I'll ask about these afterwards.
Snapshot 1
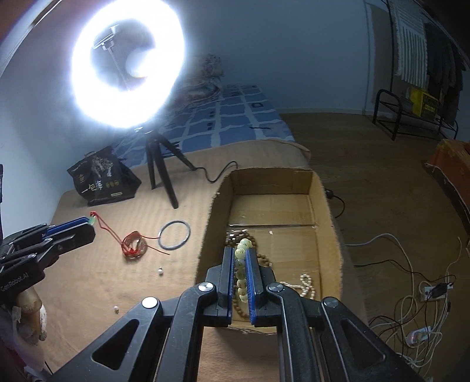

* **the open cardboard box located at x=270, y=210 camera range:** 33cm
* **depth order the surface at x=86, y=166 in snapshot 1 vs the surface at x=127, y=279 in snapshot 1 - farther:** the surface at x=86, y=166 in snapshot 1
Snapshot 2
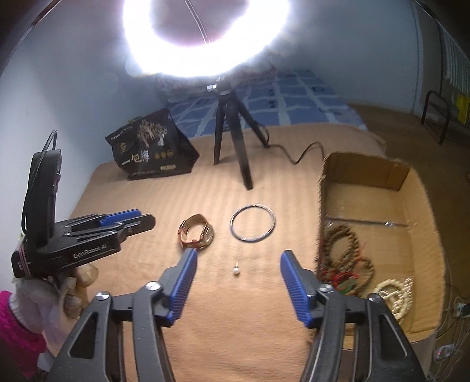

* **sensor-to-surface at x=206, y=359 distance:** 16cm
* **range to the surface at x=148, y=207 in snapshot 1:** 41cm
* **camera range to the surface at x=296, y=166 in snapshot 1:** 43cm
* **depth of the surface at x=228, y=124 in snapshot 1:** 69cm
